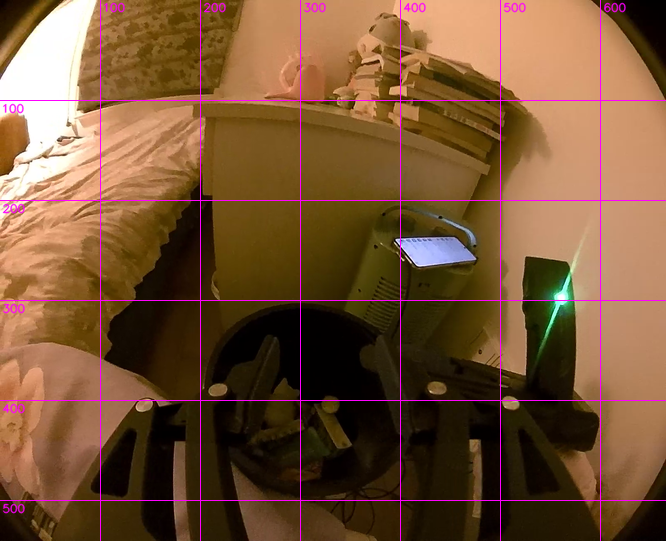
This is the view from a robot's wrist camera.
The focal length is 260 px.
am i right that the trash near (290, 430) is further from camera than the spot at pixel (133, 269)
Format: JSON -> {"result": false}
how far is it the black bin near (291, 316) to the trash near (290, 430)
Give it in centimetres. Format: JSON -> {"result_cm": 22.3}
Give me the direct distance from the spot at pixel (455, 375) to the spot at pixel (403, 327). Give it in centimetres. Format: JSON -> {"result_cm": 34.4}
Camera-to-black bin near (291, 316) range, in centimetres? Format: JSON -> {"result_cm": 39.1}
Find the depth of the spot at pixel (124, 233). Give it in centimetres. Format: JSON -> {"result_cm": 47.9}
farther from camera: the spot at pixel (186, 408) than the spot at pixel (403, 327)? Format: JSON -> {"result": false}
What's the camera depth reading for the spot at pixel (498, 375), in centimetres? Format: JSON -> {"result_cm": 15.5}
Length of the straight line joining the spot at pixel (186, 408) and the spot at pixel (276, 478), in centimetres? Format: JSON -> {"result_cm": 20.0}
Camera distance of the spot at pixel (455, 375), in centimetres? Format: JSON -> {"result_cm": 13.5}
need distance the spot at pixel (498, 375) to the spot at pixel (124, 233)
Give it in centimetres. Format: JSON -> {"result_cm": 73.5}
